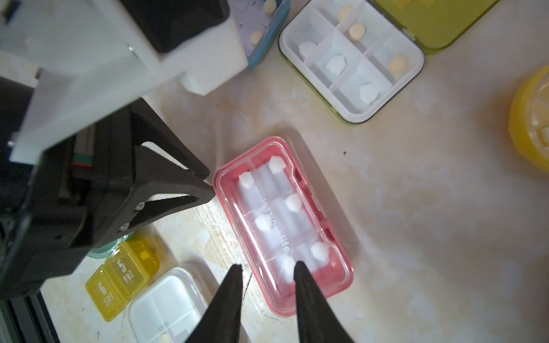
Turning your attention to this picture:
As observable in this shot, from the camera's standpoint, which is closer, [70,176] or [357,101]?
[70,176]

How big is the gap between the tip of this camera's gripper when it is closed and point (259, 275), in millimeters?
72

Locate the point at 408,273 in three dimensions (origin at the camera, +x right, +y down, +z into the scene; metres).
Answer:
(0.106, 0.076, 0.146)

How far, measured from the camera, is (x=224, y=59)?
80 mm

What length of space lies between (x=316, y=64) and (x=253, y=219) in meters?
0.132

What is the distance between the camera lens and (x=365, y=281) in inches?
5.96

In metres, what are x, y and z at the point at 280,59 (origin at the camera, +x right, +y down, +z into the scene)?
(0.010, -0.090, 0.171)

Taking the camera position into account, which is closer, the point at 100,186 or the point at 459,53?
the point at 100,186

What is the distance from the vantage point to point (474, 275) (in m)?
0.138

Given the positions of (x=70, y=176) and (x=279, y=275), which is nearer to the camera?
(x=70, y=176)

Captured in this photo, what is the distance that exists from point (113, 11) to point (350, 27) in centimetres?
15.4

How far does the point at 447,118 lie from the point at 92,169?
220mm

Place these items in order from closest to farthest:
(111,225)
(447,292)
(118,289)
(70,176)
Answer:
(70,176)
(111,225)
(447,292)
(118,289)

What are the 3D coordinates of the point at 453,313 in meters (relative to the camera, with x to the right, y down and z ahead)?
(0.134, 0.099, 0.139)

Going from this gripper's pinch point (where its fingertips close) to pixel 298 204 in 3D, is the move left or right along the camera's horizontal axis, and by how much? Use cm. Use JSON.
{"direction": "right", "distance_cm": 2.5}

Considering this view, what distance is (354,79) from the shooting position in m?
0.146

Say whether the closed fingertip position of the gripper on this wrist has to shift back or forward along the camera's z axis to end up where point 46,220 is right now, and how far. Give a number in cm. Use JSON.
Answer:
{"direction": "back", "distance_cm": 2.9}

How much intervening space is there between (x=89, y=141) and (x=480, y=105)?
24.3 centimetres

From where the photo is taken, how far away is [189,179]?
0.133 m

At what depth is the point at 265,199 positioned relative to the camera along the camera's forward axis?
169mm

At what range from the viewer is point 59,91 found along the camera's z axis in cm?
6.9

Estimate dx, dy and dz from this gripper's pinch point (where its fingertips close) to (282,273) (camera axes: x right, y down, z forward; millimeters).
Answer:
(11, 34, 68)

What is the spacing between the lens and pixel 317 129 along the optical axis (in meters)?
0.163

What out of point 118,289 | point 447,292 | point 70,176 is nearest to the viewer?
point 70,176

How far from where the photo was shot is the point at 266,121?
0.172m

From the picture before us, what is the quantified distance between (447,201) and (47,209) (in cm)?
22.2

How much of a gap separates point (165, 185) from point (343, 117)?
129mm
